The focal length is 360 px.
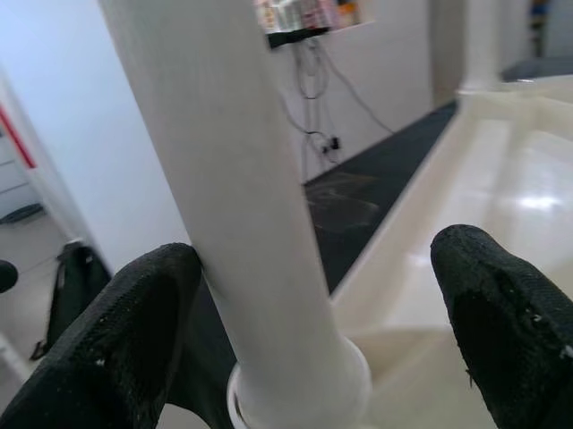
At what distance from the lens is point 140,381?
6.7cm

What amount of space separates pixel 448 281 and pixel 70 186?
947 mm

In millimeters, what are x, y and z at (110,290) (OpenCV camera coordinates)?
(-36, 16, 72)

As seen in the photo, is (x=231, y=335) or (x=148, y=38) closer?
(x=148, y=38)

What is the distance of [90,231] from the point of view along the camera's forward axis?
913 mm

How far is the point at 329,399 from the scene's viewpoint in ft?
0.353

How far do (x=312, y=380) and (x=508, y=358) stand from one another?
0.054m

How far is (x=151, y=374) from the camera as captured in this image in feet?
0.234

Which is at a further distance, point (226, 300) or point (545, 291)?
point (226, 300)

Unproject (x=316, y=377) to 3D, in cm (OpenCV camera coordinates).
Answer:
(0.8, 4.8, 10.4)

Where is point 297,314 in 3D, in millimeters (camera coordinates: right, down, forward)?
(2, 27, 97)

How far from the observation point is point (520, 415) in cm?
6.5

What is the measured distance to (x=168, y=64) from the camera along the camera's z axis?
0.245ft

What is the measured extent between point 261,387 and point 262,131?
74 mm

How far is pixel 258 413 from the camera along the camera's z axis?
113 millimetres

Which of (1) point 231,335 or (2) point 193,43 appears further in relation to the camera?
(1) point 231,335

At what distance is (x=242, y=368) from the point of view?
0.359 ft

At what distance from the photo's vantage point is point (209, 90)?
0.250 feet

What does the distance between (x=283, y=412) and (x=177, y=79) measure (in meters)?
0.095

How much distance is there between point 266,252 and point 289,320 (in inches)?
0.82

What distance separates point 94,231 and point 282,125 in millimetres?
957
